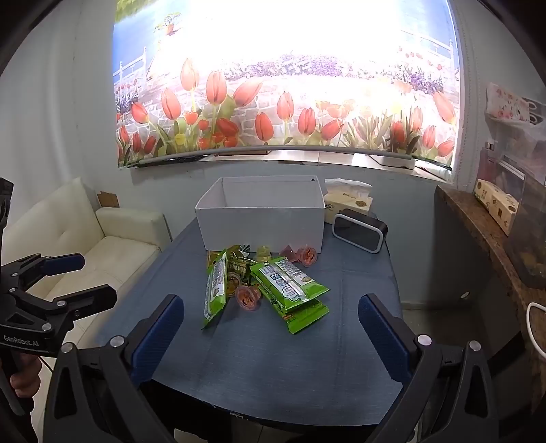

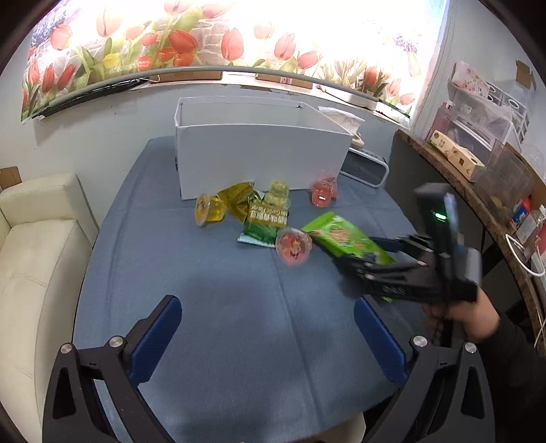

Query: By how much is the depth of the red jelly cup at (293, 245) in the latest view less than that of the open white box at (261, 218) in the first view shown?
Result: 19.2 cm
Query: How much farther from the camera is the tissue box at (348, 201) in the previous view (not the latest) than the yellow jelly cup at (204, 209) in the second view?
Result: 26.8 cm
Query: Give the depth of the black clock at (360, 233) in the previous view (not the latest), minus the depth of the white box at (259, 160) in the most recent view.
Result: 17.1 cm
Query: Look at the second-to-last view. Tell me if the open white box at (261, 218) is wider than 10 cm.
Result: yep
